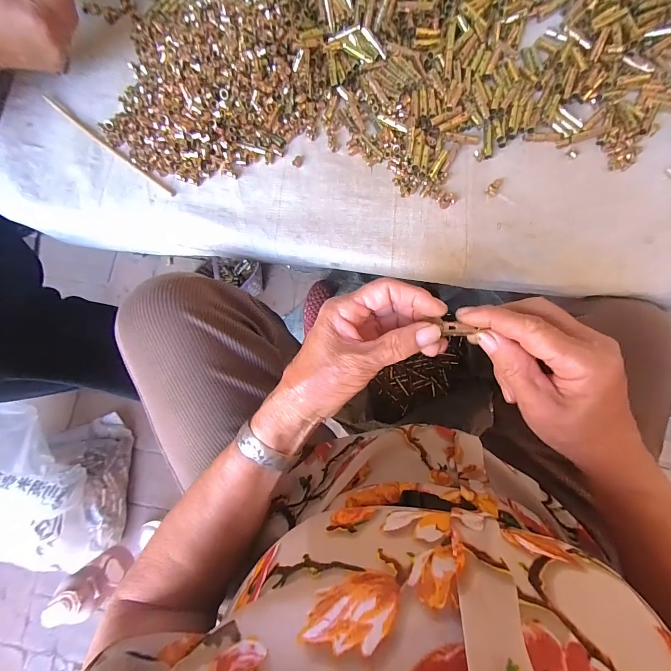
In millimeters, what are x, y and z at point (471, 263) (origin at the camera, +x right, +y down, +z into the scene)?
(147, -78, 351)

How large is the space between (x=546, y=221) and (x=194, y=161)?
39.7 centimetres

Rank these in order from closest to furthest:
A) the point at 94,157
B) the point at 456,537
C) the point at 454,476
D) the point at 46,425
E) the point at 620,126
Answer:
the point at 456,537 → the point at 454,476 → the point at 620,126 → the point at 94,157 → the point at 46,425

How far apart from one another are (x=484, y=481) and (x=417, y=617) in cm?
16.2

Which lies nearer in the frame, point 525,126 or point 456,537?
point 456,537

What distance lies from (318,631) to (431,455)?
20.3 centimetres

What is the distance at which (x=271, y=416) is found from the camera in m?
0.257

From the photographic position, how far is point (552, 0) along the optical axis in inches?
15.41

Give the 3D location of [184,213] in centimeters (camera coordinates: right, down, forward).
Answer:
(-17.1, -14.0, 38.5)

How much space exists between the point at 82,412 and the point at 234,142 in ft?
2.490

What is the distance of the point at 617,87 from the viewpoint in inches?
14.35

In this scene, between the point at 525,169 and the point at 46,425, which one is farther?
the point at 46,425

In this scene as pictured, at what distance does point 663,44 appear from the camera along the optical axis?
366mm

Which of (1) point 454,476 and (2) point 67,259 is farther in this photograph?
(2) point 67,259

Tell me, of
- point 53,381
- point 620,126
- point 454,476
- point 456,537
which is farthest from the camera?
point 53,381

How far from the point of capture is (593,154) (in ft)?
1.182

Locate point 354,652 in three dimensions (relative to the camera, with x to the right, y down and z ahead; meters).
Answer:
(0.009, 0.142, 0.154)

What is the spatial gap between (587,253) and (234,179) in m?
0.391

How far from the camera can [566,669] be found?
0.474 ft

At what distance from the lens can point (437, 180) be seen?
0.365m

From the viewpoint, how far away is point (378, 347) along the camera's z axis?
0.777ft

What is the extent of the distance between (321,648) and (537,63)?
22.61 inches

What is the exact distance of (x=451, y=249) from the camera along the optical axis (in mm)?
353
